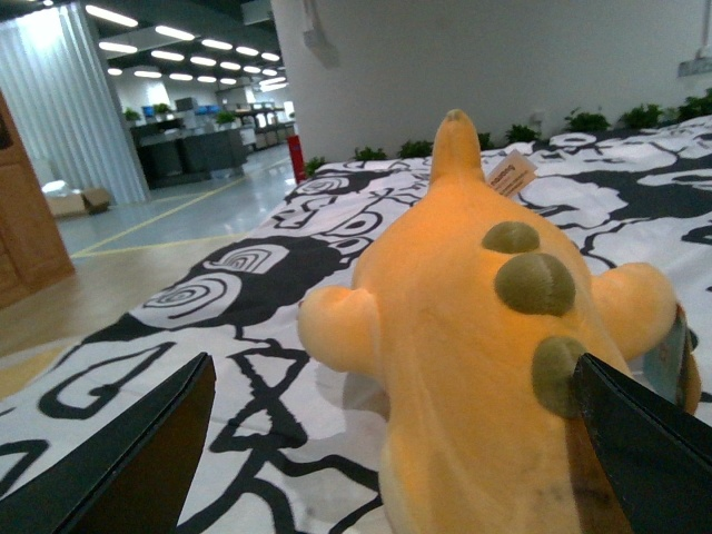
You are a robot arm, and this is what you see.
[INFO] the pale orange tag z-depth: 0.283 m
